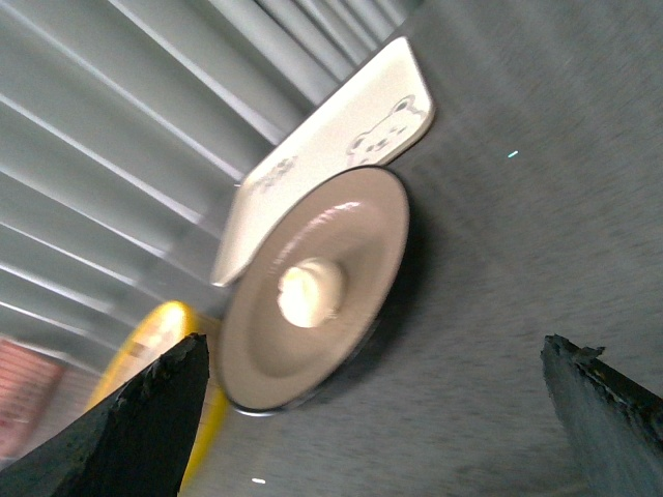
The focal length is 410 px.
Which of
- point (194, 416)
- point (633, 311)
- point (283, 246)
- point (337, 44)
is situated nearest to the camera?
point (194, 416)

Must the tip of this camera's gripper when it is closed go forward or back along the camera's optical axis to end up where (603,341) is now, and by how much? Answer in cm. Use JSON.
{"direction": "forward", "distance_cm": 9.5}

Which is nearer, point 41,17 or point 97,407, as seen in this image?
point 97,407

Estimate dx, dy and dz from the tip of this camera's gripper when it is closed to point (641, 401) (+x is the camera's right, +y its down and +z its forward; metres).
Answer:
(0.049, 0.005, -0.026)

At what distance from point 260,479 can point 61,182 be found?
780 millimetres

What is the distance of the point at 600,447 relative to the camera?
0.081 meters

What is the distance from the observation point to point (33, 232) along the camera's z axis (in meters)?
0.917

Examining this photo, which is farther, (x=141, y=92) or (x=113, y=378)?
(x=141, y=92)

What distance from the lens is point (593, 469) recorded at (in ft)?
0.273

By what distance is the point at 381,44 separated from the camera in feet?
2.236

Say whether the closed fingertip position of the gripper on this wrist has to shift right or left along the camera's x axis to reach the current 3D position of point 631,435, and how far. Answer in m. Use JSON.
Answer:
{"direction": "right", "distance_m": 0.046}

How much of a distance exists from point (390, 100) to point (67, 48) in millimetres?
529

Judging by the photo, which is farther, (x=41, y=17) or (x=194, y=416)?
(x=41, y=17)

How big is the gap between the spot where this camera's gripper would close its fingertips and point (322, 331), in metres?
0.230

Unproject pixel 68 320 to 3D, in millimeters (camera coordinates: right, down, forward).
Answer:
(-738, 188, 1146)

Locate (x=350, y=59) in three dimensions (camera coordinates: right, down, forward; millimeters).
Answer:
(31, -327, 692)

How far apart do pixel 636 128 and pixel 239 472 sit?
1.241 feet

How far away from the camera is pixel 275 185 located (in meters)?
0.657

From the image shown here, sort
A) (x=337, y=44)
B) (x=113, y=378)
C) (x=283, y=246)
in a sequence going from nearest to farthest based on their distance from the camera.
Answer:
(x=283, y=246), (x=113, y=378), (x=337, y=44)

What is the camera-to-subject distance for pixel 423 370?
0.860ft

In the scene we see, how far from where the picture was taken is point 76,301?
1094 millimetres

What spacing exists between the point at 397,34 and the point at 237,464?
0.635m

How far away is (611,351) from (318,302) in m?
0.187

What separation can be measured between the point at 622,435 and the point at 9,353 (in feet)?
4.442

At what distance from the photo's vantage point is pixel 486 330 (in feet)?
0.803

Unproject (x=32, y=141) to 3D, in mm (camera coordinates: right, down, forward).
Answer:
(-581, -218, 793)

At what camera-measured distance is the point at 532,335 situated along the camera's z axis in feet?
0.728
